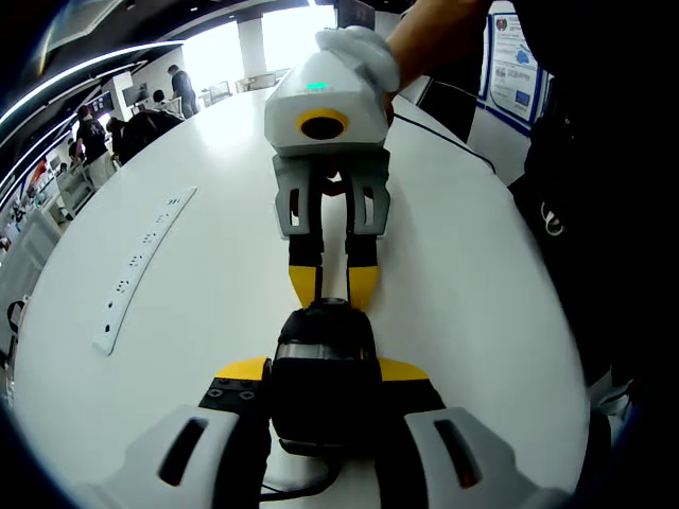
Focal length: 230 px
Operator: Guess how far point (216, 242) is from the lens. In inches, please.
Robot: 9.3 inches
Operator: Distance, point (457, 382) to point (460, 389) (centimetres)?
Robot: 0.7 centimetres
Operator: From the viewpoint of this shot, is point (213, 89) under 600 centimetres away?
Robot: Yep
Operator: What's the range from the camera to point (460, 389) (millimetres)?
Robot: 129 millimetres
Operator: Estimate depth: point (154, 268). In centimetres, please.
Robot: 21.0 centimetres
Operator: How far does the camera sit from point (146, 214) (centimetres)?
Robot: 28.7 centimetres
